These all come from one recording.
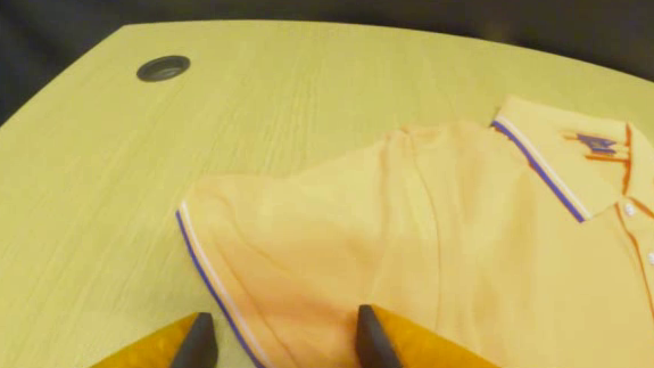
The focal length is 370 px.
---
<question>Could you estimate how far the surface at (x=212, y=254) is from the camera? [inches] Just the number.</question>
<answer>6.6</answer>
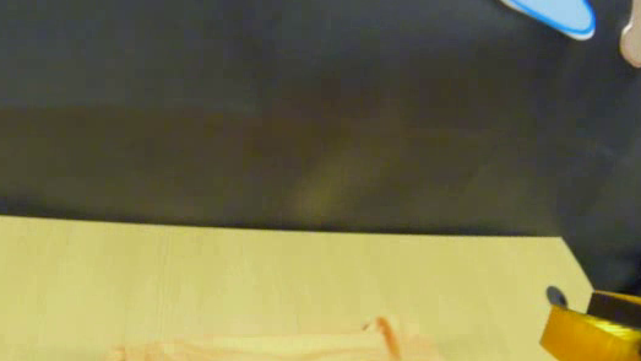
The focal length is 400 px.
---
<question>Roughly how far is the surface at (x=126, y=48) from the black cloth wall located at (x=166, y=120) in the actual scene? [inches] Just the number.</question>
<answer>3.6</answer>
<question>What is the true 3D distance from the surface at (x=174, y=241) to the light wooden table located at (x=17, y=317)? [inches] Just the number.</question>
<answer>8.4</answer>
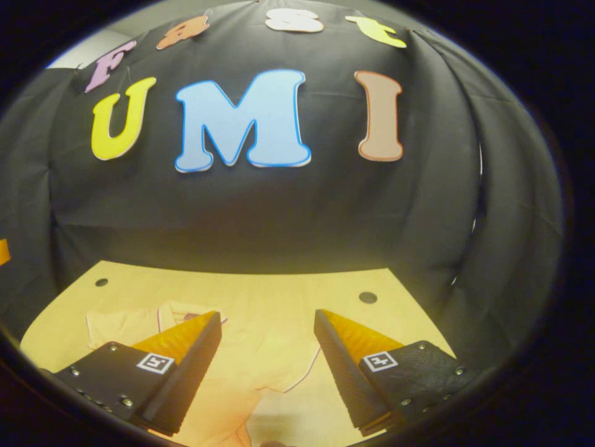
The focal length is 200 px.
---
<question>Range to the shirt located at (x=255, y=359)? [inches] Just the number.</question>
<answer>11.2</answer>
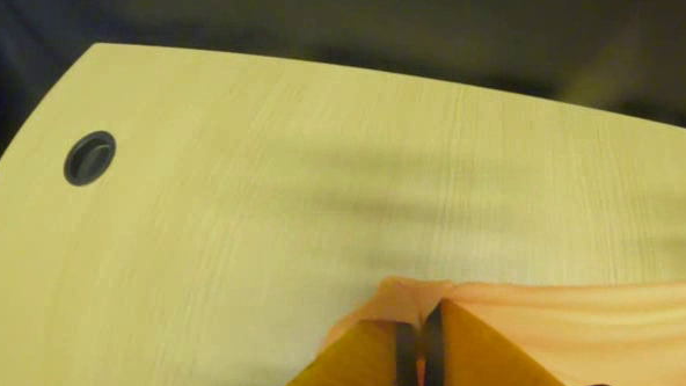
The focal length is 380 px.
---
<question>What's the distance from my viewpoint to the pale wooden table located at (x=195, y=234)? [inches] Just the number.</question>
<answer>9.4</answer>
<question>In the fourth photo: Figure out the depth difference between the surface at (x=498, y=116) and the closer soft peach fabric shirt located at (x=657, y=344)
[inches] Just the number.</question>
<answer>4.4</answer>
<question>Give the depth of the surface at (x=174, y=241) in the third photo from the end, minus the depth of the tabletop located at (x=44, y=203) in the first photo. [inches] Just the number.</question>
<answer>9.7</answer>
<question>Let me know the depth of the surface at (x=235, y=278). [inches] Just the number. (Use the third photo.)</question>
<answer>22.2</answer>
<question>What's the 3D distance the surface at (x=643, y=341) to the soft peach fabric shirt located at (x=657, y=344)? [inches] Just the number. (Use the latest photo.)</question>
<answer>0.5</answer>
